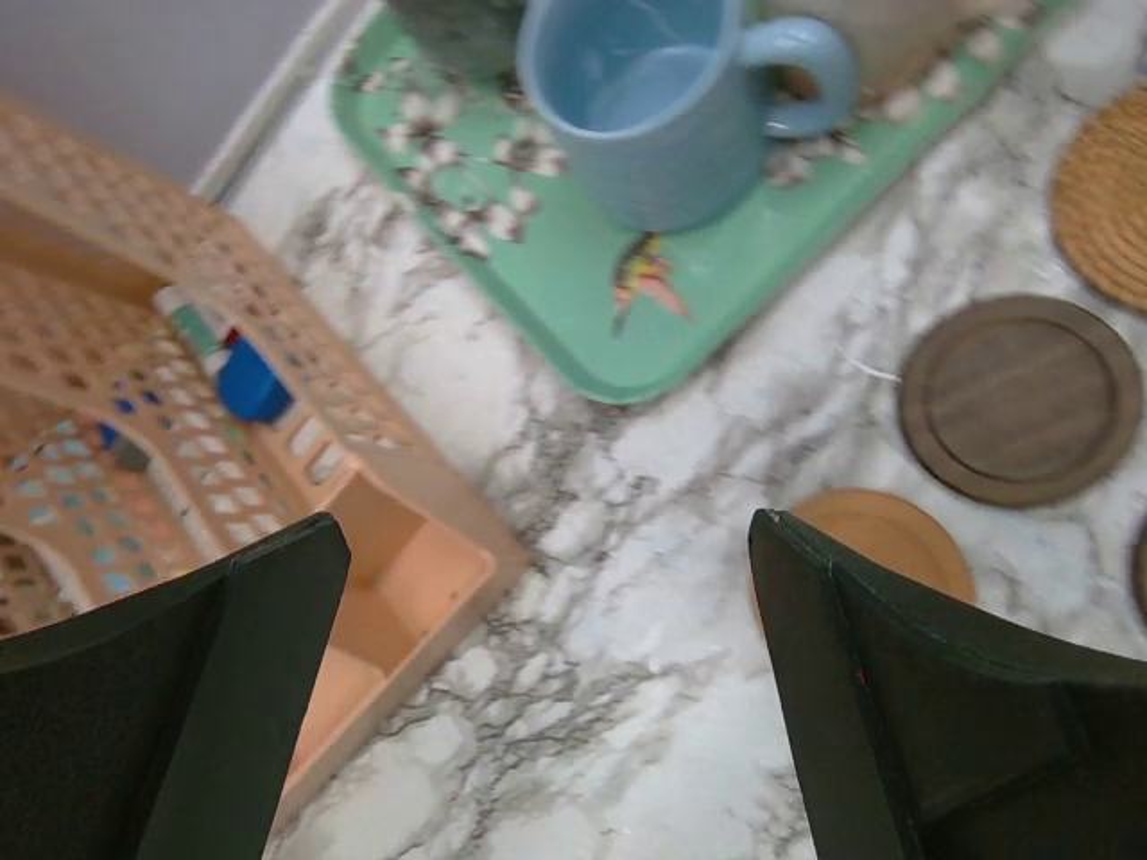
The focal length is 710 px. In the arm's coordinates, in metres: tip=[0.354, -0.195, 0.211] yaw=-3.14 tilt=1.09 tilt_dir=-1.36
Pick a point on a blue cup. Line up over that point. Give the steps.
Blue cup: pixel (647, 88)
Spot straight below the gripper: (715, 548)
Error right in the image ≈ -0.022 m
Error up in the image ≈ 0.234 m
Image right, in the arm's axes = (cos(yaw), sin(yaw)) = (cos(-3.14), sin(-3.14)) = (-1.000, -0.002)
Image up, in the arm's axes = (-sin(yaw), cos(yaw)) = (0.002, -1.000)
Move = error right * image right + error up * image up = -0.022 * (-1.000, -0.002) + 0.234 * (0.002, -1.000) = (0.022, -0.234) m
Goal = tip + move = (0.354, -0.195) + (0.022, -0.234) = (0.376, -0.429) m
Distance to move = sqrt(0.022^2 + (-0.234)^2) = 0.235 m
Already lined up (within 0.02 m)? 0.235 >= 0.02, so no
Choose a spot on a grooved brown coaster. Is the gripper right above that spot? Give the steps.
Grooved brown coaster: pixel (1022, 389)
Spot straight below the gripper: (715, 548)
Error right in the image ≈ 0.132 m
Error up in the image ≈ 0.063 m
Image right, in the arm's axes = (cos(yaw), sin(yaw)) = (cos(-3.14), sin(-3.14)) = (-1.000, -0.002)
Image up, in the arm's axes = (-sin(yaw), cos(yaw)) = (0.002, -1.000)
Move = error right * image right + error up * image up = 0.132 * (-1.000, -0.002) + 0.063 * (0.002, -1.000) = (-0.132, -0.063) m
Goal = tip + move = (0.354, -0.195) + (-0.132, -0.063) = (0.222, -0.258) m
Distance to move = sqrt((-0.132)^2 + (-0.063)^2) = 0.146 m
Lined up (within 0.02 m)? 0.146 >= 0.02, so no
